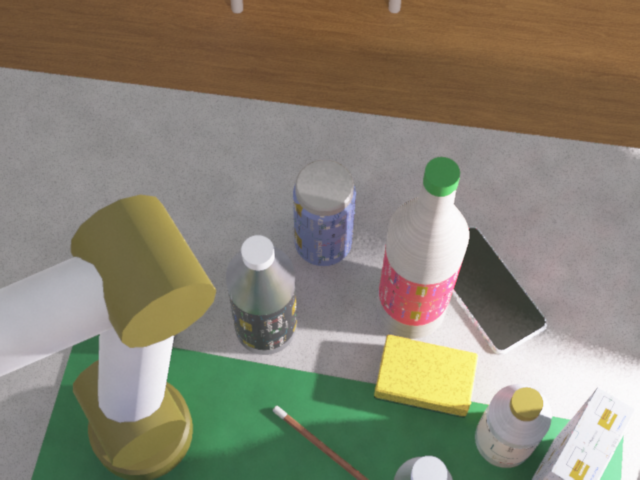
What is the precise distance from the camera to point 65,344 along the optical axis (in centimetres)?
75.9

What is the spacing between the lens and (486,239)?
3.816 ft

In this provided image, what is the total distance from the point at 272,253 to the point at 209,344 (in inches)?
8.23

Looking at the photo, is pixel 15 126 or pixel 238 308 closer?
pixel 238 308

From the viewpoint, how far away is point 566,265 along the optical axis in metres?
1.157

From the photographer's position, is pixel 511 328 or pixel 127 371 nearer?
pixel 127 371

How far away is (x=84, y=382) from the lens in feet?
3.157

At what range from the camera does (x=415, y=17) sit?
8.079 feet

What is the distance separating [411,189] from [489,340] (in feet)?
0.675

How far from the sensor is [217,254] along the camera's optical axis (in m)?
1.160

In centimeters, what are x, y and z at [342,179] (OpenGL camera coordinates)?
(2.3, 6.2, -104.7)

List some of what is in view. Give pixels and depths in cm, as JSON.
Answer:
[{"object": "phone", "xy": [495, 297], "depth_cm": 113.0}, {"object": "jar", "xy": [323, 212], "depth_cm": 103.6}]

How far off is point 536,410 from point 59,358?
50.8 centimetres

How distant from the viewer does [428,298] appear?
1.015 meters

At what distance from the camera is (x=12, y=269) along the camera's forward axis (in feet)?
3.770

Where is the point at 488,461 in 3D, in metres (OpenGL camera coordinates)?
(0.174, -0.229, -1.056)

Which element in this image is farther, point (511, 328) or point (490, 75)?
point (490, 75)

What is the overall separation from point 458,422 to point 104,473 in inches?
14.60
